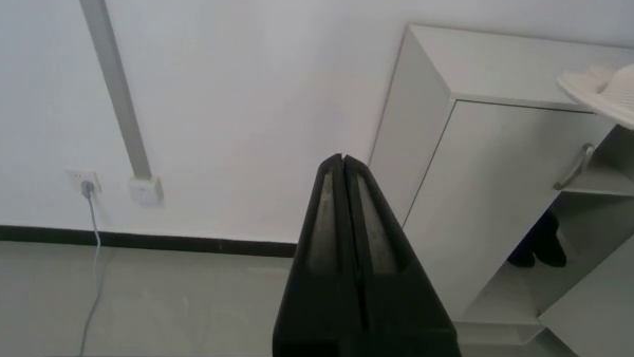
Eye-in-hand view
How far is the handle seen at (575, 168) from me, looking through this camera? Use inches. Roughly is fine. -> 21 in from the camera.
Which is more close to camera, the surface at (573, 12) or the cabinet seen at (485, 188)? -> Pretty sure it's the cabinet seen at (485, 188).
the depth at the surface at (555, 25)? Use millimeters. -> About 662 mm.
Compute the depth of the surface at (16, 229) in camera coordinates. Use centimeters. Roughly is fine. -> It's roughly 102 cm from the lens.
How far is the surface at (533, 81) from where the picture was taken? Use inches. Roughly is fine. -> Roughly 19 in.
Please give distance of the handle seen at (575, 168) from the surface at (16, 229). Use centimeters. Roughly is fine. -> My estimate is 139 cm.
